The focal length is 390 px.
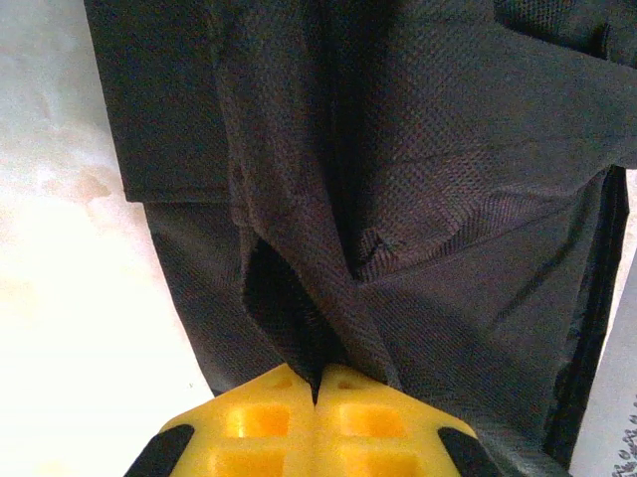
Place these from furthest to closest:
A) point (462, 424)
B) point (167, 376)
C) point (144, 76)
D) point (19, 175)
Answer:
point (167, 376) → point (19, 175) → point (144, 76) → point (462, 424)

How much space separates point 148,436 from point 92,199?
122 mm

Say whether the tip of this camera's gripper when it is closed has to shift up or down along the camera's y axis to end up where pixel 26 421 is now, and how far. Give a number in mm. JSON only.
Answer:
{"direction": "down", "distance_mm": 42}

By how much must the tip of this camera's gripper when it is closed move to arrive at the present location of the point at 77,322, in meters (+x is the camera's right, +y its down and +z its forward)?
(-0.103, 0.001, 0.075)

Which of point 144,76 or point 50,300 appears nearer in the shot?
point 144,76

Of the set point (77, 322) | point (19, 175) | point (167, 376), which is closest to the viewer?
point (19, 175)

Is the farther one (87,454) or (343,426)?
(87,454)

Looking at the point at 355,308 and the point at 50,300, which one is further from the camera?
the point at 50,300

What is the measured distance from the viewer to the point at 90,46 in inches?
6.04

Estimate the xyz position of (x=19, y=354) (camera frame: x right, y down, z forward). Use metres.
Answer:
(-0.120, 0.046, 0.158)

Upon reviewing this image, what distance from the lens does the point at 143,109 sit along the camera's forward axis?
12.8 cm

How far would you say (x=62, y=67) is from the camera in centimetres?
15.0

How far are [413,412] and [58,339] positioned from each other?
0.524 feet

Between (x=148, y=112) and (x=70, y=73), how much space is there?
2.08 inches

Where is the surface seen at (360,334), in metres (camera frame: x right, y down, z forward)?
(0.010, 0.019, 0.081)

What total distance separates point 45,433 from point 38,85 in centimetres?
14.5

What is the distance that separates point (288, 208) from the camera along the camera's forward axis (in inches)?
3.17

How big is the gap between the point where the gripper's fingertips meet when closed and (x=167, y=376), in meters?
0.13

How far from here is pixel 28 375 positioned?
161mm

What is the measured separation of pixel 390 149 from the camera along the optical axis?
3.74 inches

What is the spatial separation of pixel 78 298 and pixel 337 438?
14.9 centimetres

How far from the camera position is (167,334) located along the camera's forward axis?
0.633 ft

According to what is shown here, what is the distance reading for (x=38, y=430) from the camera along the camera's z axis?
0.17m

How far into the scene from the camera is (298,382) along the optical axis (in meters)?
0.08

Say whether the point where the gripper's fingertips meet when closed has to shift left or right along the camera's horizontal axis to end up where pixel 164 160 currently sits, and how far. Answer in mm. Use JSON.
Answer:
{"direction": "left", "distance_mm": 50}

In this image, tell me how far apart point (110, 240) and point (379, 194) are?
129 mm

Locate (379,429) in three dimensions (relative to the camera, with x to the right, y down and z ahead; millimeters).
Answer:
(13, 35, 73)
